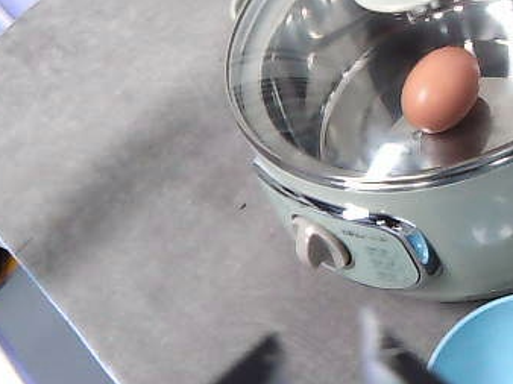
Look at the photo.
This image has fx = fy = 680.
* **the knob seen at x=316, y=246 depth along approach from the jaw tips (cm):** 22.1
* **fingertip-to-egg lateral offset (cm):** 6.4 right
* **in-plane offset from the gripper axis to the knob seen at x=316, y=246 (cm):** 0.7 left and 7.8 down
